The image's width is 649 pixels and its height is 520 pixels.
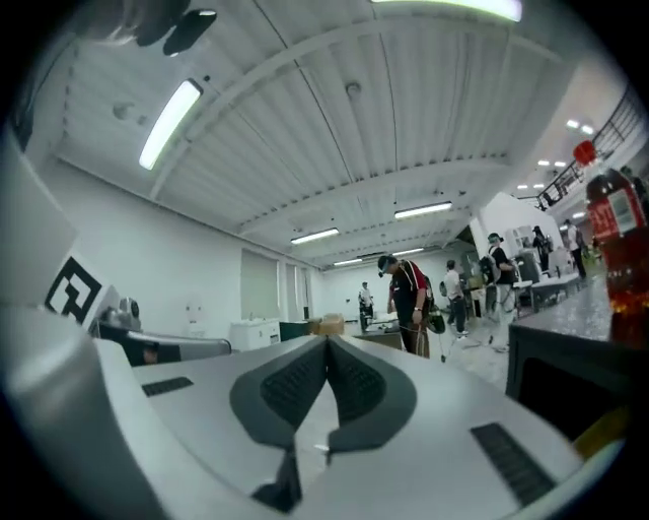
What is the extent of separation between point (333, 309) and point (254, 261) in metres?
3.92

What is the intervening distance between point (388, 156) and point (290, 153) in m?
1.39

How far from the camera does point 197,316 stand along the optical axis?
7.161 ft

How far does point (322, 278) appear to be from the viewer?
6677 millimetres

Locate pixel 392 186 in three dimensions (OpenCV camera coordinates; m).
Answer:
(1.069, -1.196, 2.234)

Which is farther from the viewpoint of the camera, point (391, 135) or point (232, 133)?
point (391, 135)

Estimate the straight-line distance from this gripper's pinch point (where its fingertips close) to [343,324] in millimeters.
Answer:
5470

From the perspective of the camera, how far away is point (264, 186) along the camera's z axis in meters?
2.25

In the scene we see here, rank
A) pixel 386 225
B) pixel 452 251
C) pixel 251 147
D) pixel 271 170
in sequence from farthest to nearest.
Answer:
pixel 452 251
pixel 386 225
pixel 271 170
pixel 251 147

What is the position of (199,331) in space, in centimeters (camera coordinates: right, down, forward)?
(-226.6, 126.7, 211.2)

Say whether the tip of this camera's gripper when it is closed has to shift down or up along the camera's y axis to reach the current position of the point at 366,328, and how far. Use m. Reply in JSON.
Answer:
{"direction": "down", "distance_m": 0.791}

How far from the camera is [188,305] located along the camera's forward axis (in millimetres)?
2079

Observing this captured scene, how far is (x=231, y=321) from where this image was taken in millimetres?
2865

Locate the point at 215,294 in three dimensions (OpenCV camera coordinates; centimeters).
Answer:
(-225.0, 68.2, 266.7)

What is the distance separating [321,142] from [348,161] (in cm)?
50.8

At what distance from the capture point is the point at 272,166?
1.89 m

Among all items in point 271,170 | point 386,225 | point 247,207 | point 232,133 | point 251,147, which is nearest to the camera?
point 232,133

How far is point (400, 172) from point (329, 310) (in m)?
5.73

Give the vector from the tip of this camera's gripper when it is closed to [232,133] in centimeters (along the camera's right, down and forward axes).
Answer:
(-106.8, -150.0, 118.3)

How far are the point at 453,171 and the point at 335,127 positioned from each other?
1.98 m

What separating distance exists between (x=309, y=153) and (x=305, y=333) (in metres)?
4.39

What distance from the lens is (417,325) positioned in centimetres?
144.1

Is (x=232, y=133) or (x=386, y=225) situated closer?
(x=232, y=133)

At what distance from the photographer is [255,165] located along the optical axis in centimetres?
181.6

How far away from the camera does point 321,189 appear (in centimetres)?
252.2

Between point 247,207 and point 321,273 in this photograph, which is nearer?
point 247,207

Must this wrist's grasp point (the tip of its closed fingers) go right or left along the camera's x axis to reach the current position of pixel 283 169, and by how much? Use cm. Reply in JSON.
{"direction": "left", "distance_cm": 62.1}
